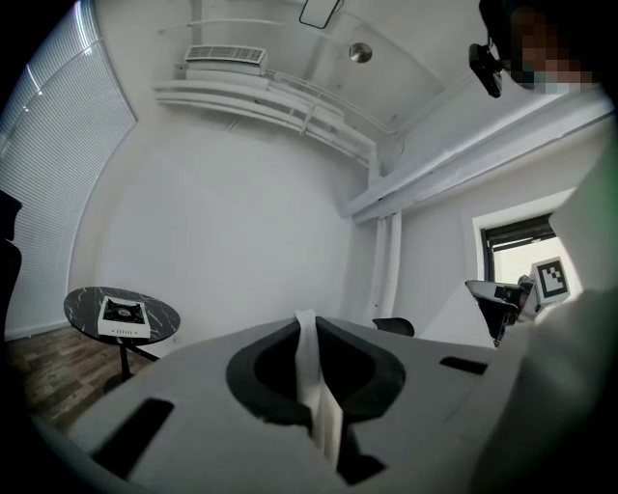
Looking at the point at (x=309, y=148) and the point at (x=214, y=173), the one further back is the point at (x=309, y=148).
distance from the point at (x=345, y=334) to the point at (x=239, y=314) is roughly 4.5 feet
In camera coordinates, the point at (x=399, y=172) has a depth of 2.9 feet.
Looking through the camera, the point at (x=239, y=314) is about 3.8 feet away.
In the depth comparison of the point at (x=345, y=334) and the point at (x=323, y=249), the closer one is the point at (x=345, y=334).
